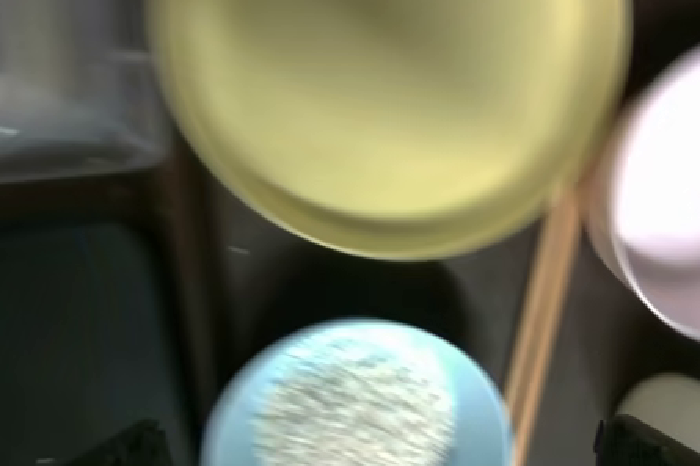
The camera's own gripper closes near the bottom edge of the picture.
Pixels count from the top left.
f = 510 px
Q1. does the gripper's pointing line pass within 1 inch of the yellow plate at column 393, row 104
A1. No.

